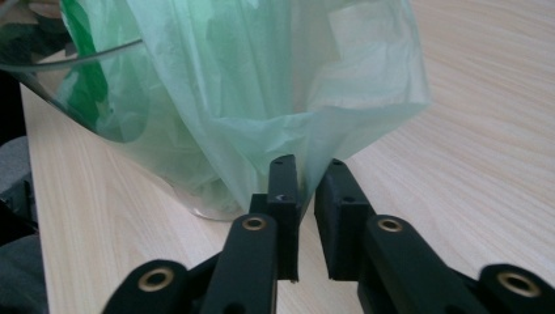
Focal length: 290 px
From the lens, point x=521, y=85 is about 9.7 in away.
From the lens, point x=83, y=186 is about 11.2 in away.
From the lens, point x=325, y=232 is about 3.3 in away.
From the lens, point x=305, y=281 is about 7.5 in away.
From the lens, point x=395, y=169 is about 8.9 in away.
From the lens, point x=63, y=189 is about 11.3 in away.
